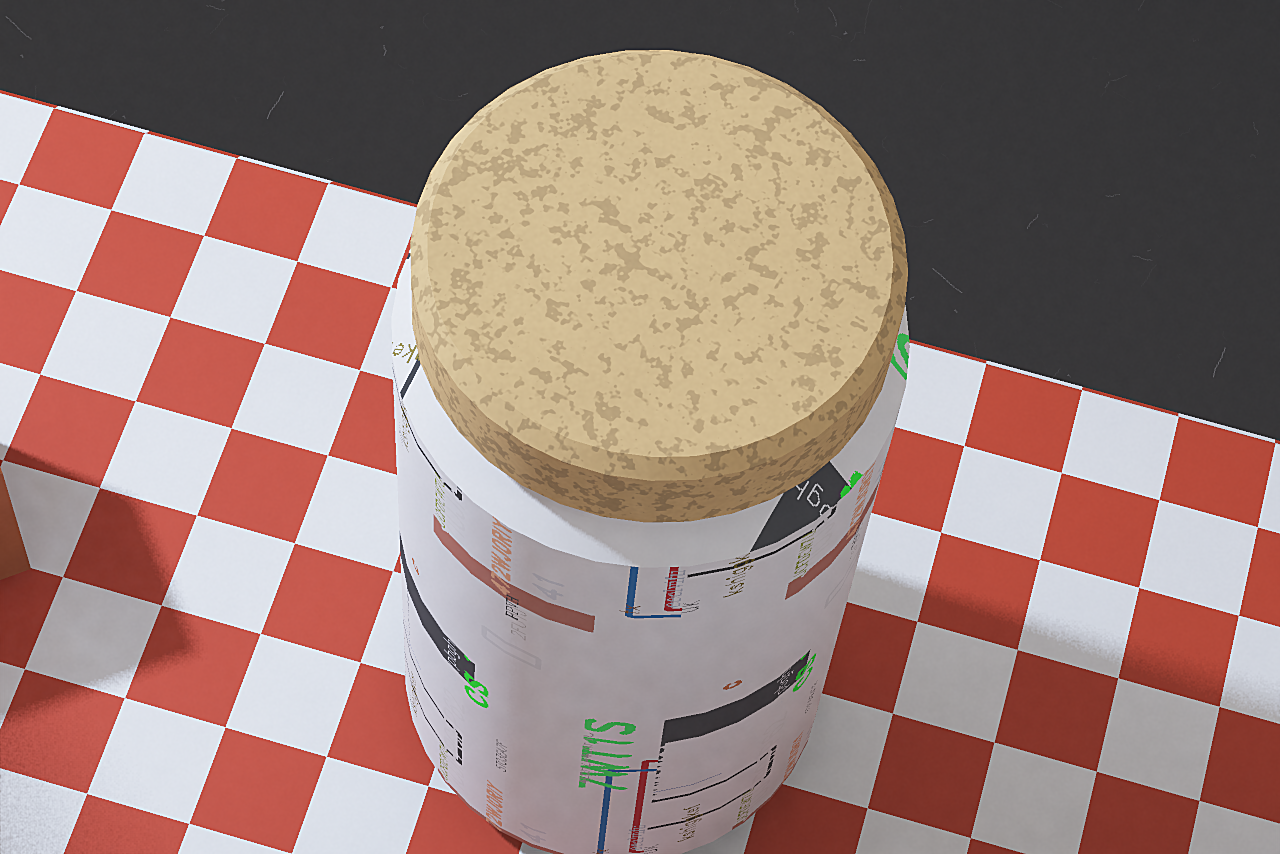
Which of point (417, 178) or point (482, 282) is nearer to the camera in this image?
point (482, 282)

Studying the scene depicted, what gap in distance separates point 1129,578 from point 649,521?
0.501 ft

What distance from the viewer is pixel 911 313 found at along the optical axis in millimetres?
1527

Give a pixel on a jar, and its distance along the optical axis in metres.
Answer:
(638, 442), 0.347 metres

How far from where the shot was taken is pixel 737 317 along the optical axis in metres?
0.355

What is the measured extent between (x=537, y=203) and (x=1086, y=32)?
128.6 centimetres

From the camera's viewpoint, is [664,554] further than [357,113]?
No

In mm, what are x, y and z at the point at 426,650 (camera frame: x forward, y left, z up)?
(425, 30, -31)

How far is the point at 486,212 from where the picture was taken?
0.360 meters

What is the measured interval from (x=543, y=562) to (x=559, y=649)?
2.4cm

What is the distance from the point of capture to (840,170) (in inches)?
14.38

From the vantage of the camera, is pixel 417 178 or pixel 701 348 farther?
pixel 417 178

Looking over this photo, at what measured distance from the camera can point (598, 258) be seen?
1.174 feet

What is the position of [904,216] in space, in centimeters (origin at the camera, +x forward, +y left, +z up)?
(155.2, -13.4, 10.6)

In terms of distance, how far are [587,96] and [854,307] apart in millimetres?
42

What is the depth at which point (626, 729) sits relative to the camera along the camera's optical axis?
1.339 feet

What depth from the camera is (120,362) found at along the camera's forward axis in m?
0.496

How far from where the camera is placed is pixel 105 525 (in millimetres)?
483
